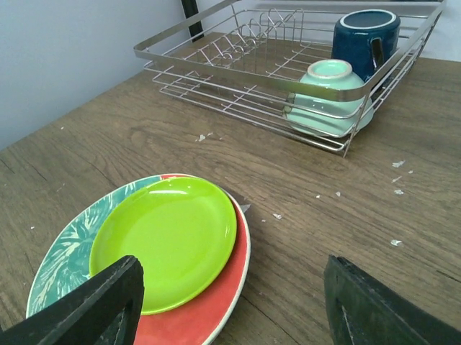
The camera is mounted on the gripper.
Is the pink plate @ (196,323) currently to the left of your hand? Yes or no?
Yes.
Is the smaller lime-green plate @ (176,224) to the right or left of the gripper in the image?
Left.
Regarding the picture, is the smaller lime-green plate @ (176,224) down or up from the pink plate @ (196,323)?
Up.
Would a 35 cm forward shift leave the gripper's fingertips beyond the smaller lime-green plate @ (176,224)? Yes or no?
Yes.
